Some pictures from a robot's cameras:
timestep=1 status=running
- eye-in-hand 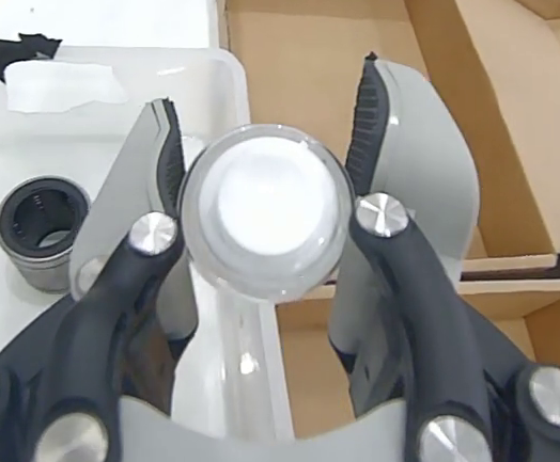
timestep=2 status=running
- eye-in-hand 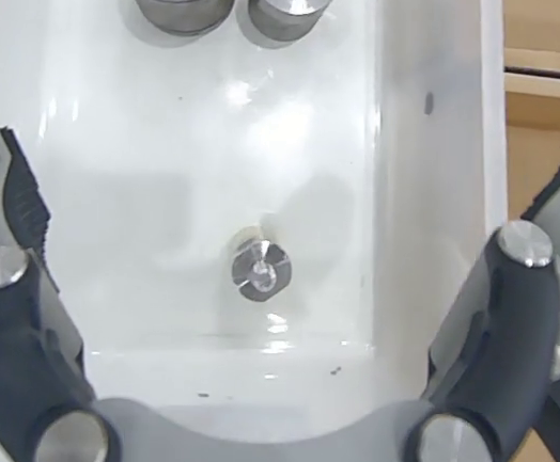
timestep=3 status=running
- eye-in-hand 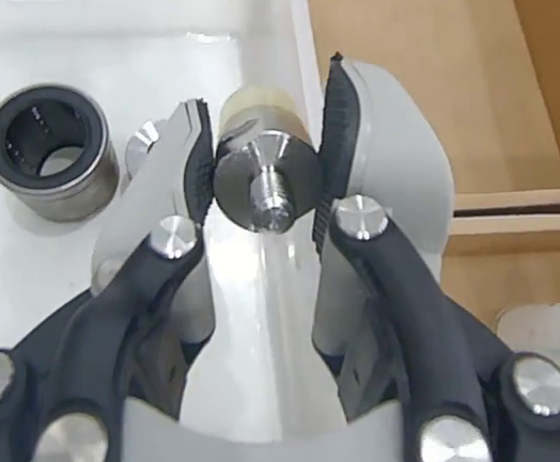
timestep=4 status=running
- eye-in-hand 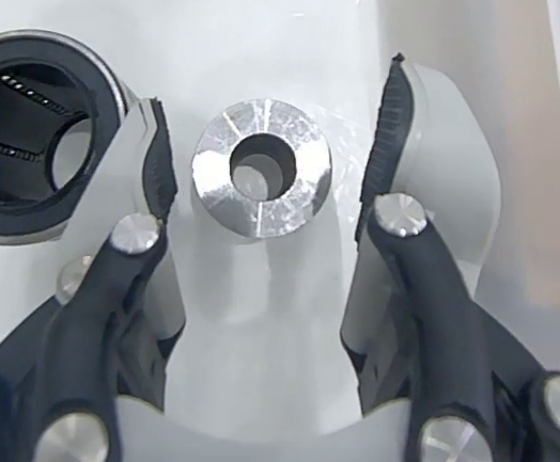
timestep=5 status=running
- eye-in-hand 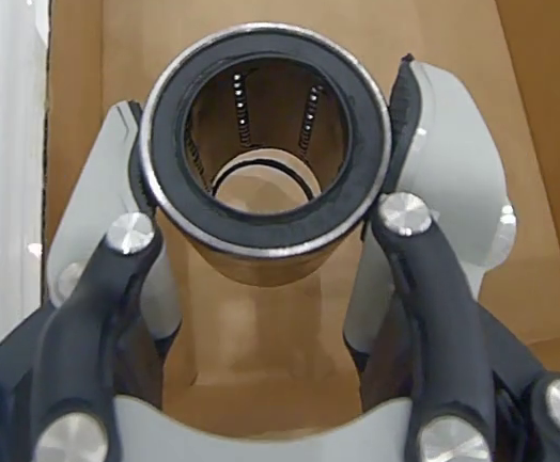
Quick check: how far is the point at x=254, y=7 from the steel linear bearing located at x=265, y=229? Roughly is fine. 172 mm.
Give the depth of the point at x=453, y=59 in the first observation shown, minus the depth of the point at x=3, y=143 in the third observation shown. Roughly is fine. 224 mm.
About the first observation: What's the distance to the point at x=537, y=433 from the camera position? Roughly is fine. 73 mm.
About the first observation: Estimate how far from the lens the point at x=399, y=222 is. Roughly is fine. 91 mm.
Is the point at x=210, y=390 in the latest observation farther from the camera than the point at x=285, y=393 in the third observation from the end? No.
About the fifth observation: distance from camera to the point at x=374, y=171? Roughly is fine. 103 mm.
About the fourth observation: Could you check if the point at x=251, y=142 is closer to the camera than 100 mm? No.
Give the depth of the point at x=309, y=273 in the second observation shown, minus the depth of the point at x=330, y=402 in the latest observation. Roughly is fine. 80 mm.
